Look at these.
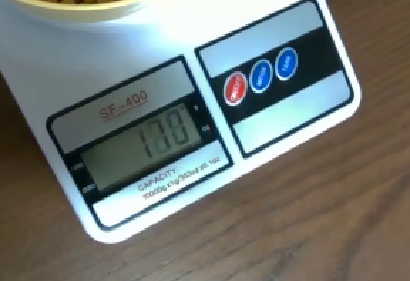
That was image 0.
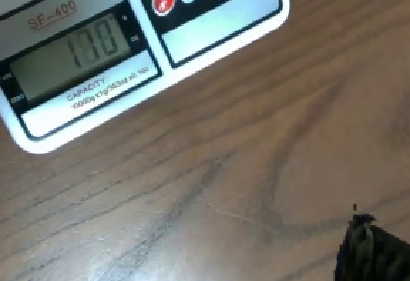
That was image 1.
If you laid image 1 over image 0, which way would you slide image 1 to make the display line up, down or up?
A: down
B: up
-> A
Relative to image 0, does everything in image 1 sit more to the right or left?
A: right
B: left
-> B
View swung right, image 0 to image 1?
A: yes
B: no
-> A
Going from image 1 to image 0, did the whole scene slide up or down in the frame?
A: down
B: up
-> A
